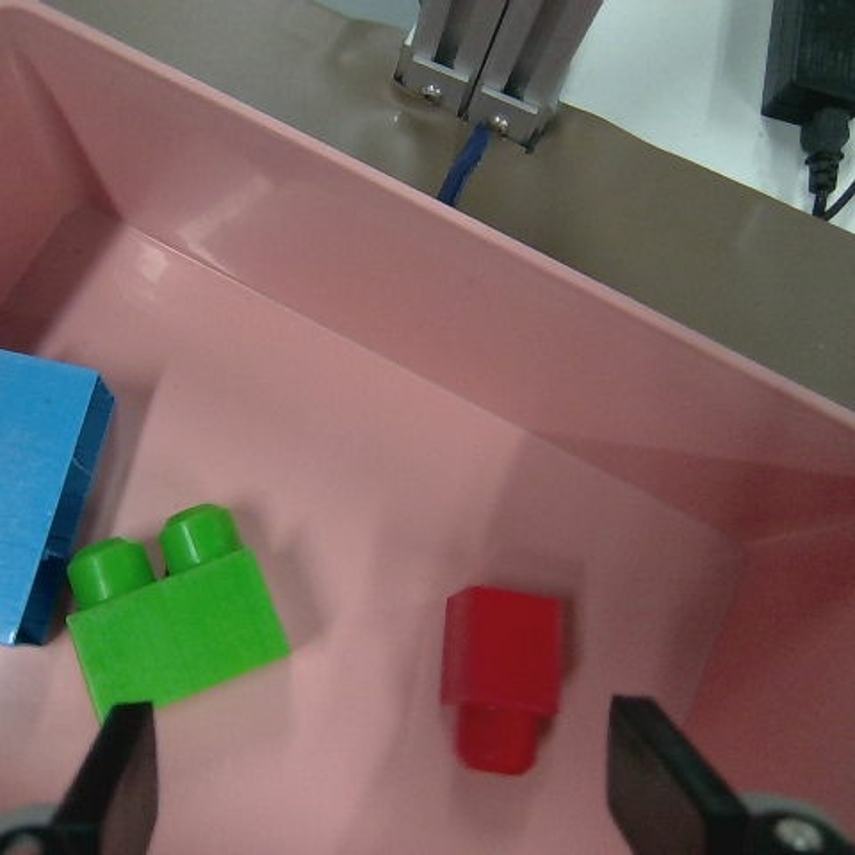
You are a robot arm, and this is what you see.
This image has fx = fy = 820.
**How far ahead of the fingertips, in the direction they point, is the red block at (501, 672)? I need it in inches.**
Still 4.5 inches.

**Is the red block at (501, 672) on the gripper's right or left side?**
From what I can see, right.

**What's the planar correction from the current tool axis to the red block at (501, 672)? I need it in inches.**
Move 1.9 inches right and 1.4 inches down.

